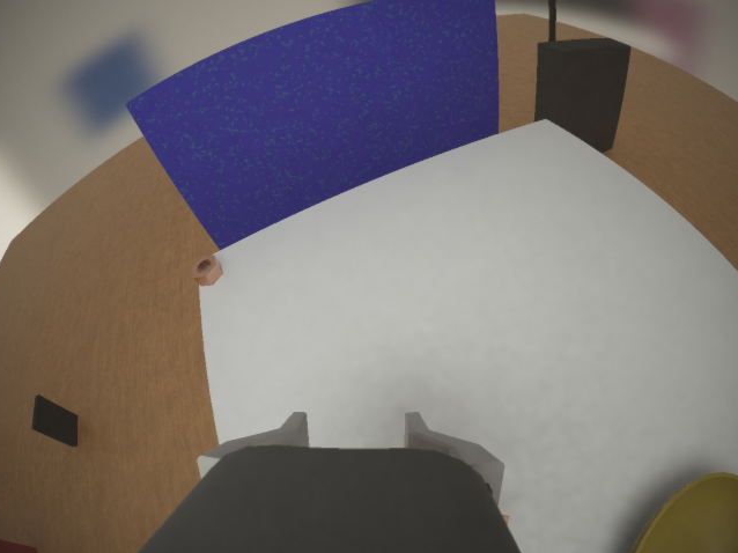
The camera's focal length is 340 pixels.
end effector approach offset of the nut @ (211, 273) ... 215 millimetres
distance, fingertips to the spot at (565, 411) ... 169 millimetres
sideways move to the nut @ (211, 273) ... left 178 millimetres
up/down move to align with the nut @ (211, 273) (tool frame) ... up 72 millimetres
